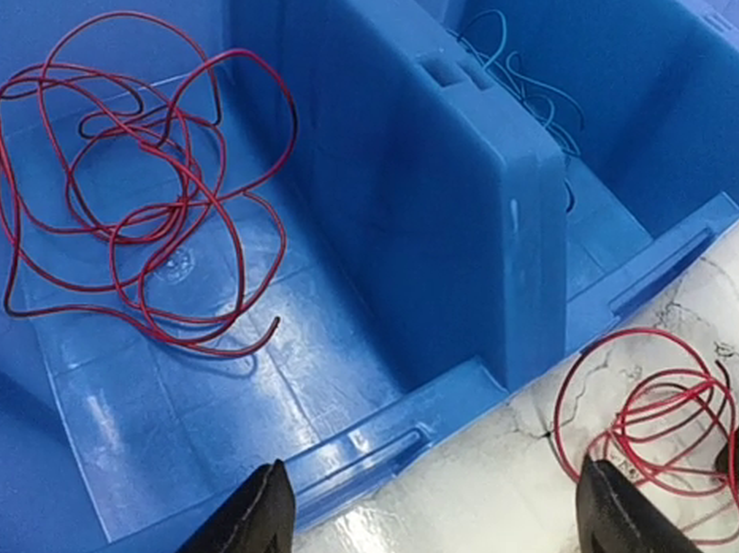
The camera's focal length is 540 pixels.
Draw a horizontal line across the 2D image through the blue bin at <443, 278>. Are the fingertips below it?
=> yes
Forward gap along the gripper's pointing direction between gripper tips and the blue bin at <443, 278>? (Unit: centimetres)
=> 6.4 centimetres
